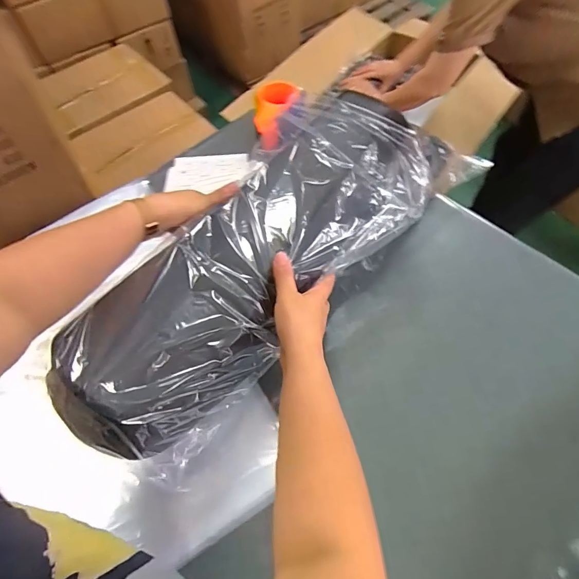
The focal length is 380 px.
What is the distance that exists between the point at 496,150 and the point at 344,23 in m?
0.606

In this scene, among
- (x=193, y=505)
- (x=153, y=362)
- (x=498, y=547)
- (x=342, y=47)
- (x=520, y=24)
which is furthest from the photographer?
(x=342, y=47)

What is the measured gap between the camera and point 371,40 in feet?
3.988

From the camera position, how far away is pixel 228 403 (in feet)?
1.457

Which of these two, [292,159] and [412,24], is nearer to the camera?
[292,159]

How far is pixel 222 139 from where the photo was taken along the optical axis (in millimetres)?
771

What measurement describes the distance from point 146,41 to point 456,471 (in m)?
1.745

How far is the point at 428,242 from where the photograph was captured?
2.198 feet

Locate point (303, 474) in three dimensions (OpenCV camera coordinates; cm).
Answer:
(1.1, 14.9, 31.0)

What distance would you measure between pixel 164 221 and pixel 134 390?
0.219 m

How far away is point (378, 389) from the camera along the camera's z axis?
1.772 feet

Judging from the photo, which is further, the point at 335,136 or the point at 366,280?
the point at 366,280

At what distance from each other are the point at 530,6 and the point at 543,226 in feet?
3.568

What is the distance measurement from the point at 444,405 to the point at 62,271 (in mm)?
488

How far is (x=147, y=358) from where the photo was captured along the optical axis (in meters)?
0.387

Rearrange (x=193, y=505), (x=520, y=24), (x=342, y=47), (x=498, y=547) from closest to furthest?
(x=193, y=505)
(x=498, y=547)
(x=520, y=24)
(x=342, y=47)

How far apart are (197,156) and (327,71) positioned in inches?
28.22

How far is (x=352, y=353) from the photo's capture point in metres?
0.568

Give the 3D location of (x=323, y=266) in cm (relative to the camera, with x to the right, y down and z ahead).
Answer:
(4.1, -2.8, 46.6)

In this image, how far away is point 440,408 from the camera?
50.8 cm

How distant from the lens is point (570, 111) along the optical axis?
84.0 centimetres

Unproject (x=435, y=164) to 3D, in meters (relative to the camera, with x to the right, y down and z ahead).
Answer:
(0.243, -0.207, 0.639)

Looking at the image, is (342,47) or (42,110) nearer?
(42,110)
